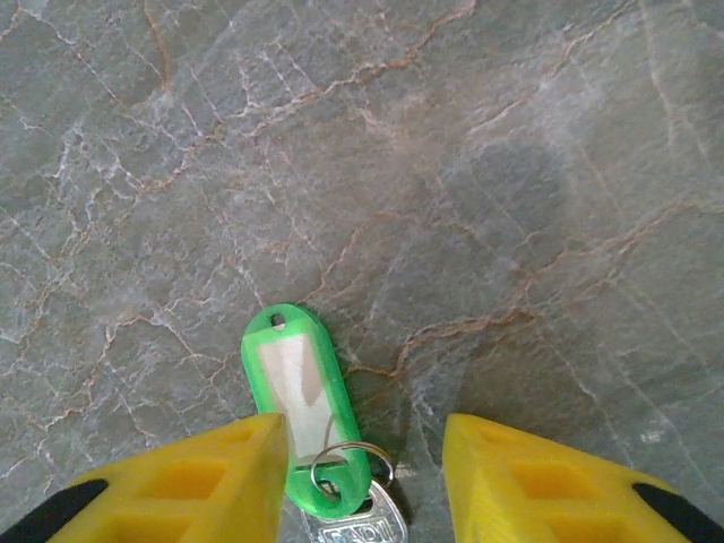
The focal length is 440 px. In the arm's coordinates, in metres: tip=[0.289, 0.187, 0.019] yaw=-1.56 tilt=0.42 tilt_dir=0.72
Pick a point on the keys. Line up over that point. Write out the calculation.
Keys: pixel (296, 396)
Spot straight below the gripper: (371, 428)
Gap right in the picture ≈ -0.016 m
Gap up in the picture ≈ 0.006 m
Picture right, in the arm's axes = (cos(yaw), sin(yaw)) = (cos(-1.56), sin(-1.56)) = (0.011, -1.000)
Picture up, in the arm's axes = (-sin(yaw), cos(yaw)) = (1.000, 0.011)
Move = gap right * picture right + gap up * picture up = -0.016 * (0.011, -1.000) + 0.006 * (1.000, 0.011) = (0.006, 0.016) m
New position = tip + move = (0.289, 0.187) + (0.006, 0.016) = (0.295, 0.203) m
Distance to move = sqrt(0.006^2 + 0.016^2) = 0.017 m
Lined up before moving (within 0.02 m)? 0.017 < 0.02, so yes
